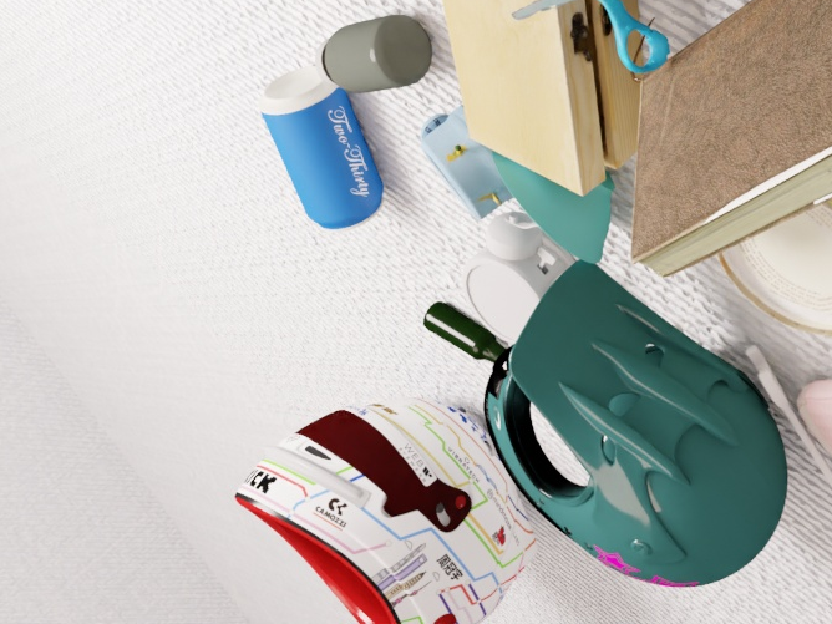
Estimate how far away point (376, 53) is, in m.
0.927
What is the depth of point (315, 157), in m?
1.039
